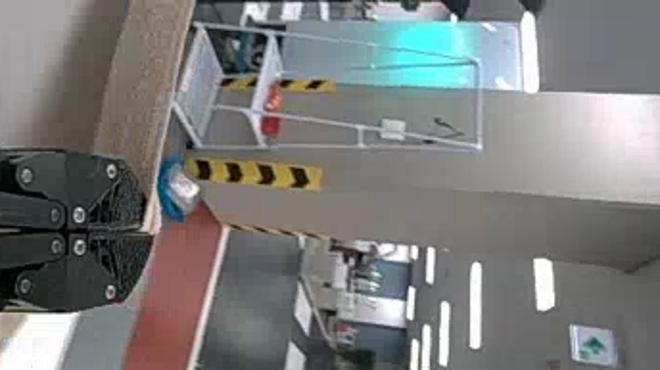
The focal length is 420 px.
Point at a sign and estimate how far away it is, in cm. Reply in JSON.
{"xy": [591, 340], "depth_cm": 257.6}
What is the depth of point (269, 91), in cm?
225.8
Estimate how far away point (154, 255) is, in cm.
226.9
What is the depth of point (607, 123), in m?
2.132
